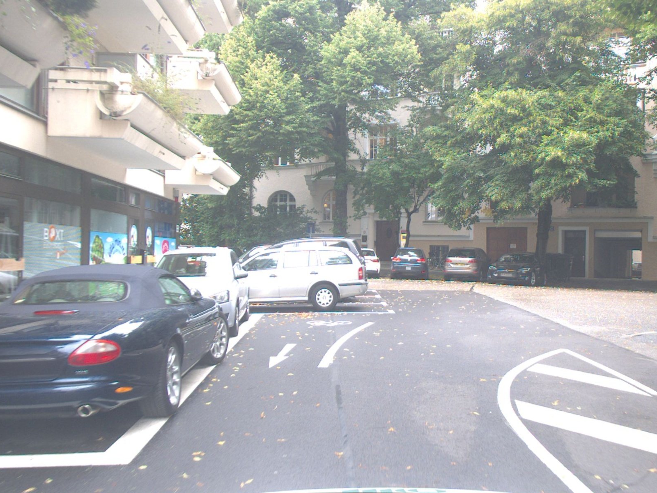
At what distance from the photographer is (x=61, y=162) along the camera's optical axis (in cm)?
1266

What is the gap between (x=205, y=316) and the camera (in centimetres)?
726

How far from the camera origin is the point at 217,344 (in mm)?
8345

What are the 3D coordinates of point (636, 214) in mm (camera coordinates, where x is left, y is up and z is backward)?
(-16772, 1682, -35365)

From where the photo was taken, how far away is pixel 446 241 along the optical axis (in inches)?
1598

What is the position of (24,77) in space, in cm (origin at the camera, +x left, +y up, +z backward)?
(359, 191, -801)

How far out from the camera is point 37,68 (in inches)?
323

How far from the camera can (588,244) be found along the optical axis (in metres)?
36.4

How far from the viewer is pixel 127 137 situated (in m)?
12.1

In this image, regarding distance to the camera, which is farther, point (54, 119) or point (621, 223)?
point (621, 223)

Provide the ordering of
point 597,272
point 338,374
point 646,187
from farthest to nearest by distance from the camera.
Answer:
point 597,272 → point 646,187 → point 338,374

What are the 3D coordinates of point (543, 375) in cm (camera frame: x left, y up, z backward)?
(-257, -147, -783)

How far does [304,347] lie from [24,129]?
5.82 m

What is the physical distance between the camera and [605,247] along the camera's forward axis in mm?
41647

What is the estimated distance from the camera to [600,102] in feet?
87.6

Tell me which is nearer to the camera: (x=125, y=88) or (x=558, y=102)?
(x=125, y=88)

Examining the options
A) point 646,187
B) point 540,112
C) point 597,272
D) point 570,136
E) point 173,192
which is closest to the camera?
point 173,192

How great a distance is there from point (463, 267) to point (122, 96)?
821 inches

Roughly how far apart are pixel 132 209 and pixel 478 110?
1609 cm

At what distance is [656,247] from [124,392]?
35413 mm

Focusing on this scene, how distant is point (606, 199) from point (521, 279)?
11574mm

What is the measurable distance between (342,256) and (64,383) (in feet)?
36.9

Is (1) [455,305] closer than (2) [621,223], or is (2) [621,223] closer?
(1) [455,305]
